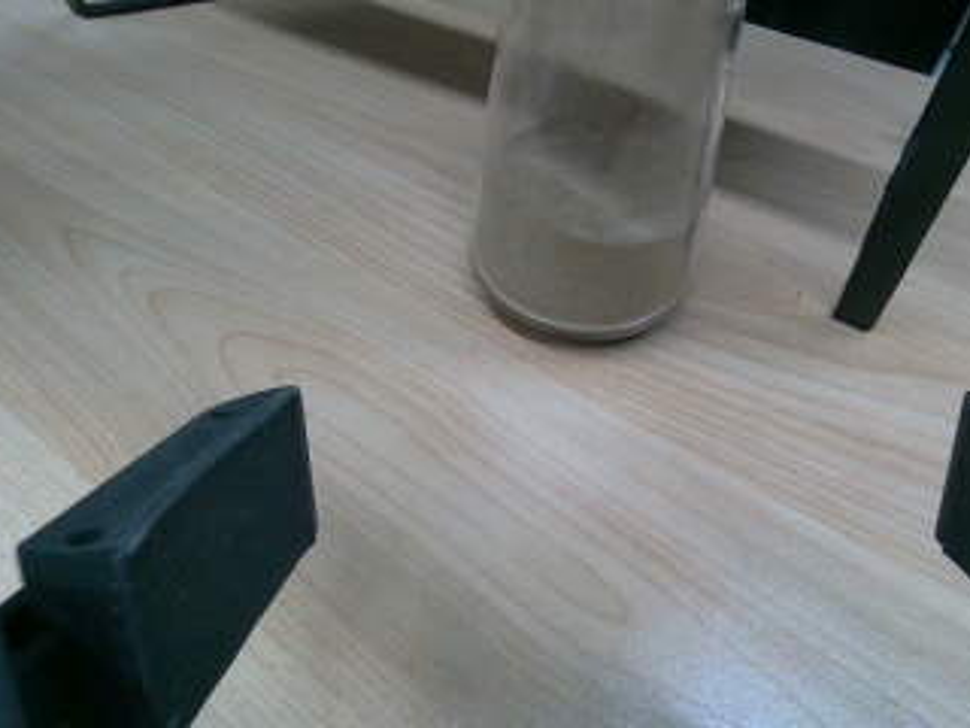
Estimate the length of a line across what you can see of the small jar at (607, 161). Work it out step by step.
Physical span ≈ 4.9 cm
Opposite edges: (485, 143), (709, 177)
Apparent span = √((709 − 485)² + (177 − 143)²) = 227 px
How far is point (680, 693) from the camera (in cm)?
10.3
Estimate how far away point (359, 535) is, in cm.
11.6
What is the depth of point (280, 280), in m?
0.16
